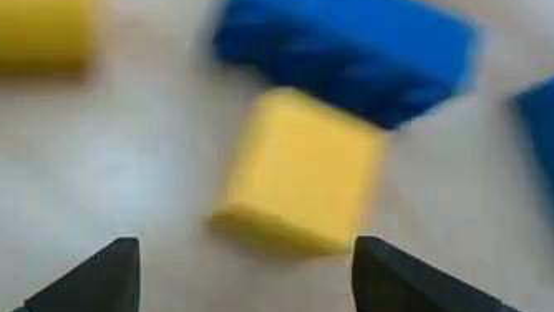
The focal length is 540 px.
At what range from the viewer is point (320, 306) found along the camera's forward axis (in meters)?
0.152

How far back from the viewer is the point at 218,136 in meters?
0.154

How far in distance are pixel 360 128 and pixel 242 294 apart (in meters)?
0.054

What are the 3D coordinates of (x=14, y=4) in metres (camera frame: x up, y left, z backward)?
(0.035, 0.061, -0.117)

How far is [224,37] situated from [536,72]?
113mm

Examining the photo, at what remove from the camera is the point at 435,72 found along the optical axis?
0.465 ft

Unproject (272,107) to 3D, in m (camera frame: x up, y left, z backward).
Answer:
(0.012, 0.001, -0.131)

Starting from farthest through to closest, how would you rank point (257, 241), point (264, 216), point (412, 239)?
point (412, 239) → point (257, 241) → point (264, 216)

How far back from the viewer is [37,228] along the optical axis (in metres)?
0.132

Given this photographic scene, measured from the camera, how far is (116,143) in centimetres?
14.5

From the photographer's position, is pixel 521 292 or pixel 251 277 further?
pixel 521 292

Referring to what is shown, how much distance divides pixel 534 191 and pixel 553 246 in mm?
18

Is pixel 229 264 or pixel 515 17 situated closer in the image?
pixel 229 264

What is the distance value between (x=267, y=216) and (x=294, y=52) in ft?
0.143

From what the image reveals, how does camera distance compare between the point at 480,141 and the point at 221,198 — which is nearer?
the point at 221,198

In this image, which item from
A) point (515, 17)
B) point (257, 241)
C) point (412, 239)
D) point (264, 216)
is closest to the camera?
point (264, 216)

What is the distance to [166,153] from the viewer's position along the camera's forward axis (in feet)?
0.487

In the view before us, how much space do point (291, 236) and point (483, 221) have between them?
74 millimetres

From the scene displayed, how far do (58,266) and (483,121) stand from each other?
13.7 cm

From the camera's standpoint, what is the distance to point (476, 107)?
0.185 metres

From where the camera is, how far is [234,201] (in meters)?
0.124

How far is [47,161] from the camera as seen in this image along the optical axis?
0.450 ft

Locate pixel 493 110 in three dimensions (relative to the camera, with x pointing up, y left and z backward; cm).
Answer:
(1.4, -6.8, -18.6)
